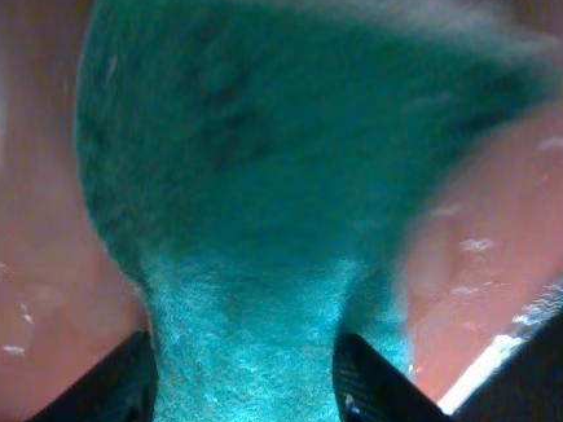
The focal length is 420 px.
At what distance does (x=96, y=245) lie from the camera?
0.102 meters

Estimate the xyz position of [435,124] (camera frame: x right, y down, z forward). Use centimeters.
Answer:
(3.4, -1.9, 9.6)

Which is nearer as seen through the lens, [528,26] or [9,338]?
[528,26]

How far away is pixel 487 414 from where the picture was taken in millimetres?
144

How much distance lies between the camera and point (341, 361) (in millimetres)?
91

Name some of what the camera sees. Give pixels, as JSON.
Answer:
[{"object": "sponge", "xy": [281, 166]}]

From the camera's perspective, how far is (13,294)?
10.6 cm

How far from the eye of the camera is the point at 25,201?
0.305 ft

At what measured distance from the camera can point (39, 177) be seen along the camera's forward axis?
0.091 metres

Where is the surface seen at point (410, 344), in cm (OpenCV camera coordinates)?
(4.0, 4.2, 13.6)

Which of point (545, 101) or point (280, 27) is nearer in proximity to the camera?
point (280, 27)

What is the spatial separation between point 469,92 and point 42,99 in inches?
3.58

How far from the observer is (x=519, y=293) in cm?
13.1

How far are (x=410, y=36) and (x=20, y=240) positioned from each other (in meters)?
0.099

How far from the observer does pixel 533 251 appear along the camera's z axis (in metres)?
0.123

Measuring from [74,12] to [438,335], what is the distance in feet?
0.431

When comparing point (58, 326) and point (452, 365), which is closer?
point (58, 326)

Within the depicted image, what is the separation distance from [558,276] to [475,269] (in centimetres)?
2.7
